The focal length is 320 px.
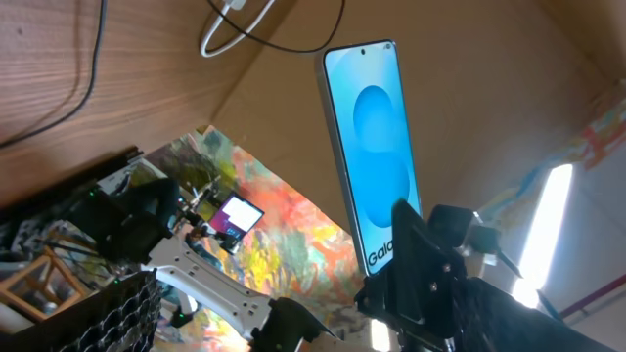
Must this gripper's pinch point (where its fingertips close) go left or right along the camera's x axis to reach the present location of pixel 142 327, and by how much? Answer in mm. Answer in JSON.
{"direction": "left", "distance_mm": 47}

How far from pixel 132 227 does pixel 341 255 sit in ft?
8.471

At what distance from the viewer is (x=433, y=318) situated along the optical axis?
0.219 meters

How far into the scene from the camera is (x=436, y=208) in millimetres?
318

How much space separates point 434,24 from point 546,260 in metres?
2.458

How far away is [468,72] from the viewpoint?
80.7cm

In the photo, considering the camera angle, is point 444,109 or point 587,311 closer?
point 444,109

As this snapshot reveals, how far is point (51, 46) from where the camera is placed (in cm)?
26.6

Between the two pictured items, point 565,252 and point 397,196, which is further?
point 565,252

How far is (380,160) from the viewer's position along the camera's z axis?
208 millimetres

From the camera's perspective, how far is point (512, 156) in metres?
0.879

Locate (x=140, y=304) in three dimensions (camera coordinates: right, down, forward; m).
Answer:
(-0.047, 0.035, 0.086)

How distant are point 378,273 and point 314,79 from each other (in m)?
0.719

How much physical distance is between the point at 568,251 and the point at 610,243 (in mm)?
338

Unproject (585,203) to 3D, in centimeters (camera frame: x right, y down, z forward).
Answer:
(249.6, 24.7, 287.7)

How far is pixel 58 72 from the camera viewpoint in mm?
293

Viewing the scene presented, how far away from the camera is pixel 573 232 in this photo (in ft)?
9.411

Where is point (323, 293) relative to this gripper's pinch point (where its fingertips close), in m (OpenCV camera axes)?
(0.096, 1.113, 3.009)

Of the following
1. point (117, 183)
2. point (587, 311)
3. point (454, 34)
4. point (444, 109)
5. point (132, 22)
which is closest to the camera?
point (132, 22)

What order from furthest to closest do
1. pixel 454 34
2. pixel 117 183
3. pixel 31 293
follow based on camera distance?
pixel 31 293, pixel 454 34, pixel 117 183

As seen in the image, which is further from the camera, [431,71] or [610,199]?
[610,199]

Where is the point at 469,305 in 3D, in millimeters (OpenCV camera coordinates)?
(46, 38, 92)

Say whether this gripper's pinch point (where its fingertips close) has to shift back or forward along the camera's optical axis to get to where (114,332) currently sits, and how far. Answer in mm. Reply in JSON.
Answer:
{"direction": "back", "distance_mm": 17}

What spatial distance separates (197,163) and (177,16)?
2219mm

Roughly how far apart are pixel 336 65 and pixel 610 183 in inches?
149.39

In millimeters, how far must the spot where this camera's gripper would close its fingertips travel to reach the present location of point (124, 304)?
49

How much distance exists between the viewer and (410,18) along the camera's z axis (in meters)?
0.774
